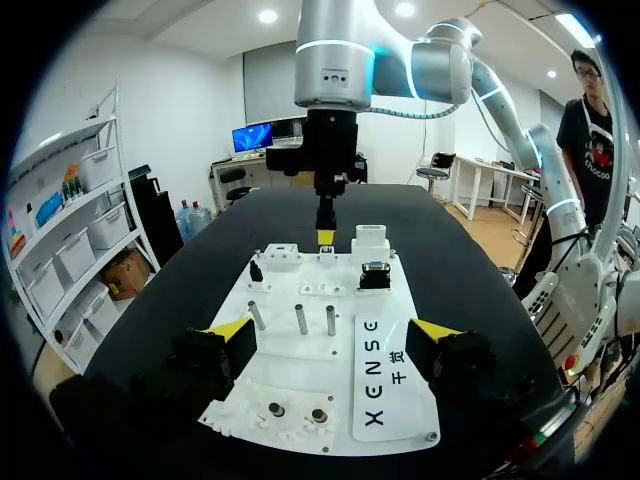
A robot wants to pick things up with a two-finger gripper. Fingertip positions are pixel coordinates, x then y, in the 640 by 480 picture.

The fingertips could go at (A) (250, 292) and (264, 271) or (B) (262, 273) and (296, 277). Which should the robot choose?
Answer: A

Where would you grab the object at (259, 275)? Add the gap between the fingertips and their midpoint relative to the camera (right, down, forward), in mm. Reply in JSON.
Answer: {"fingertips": [[253, 293], [261, 270]], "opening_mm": 53, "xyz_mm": [-101, 51, 281]}

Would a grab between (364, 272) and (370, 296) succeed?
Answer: Yes

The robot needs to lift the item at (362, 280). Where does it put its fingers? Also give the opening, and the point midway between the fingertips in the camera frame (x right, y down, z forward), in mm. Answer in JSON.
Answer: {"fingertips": [[351, 283], [395, 282]], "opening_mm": 59, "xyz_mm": [57, 50, 265]}

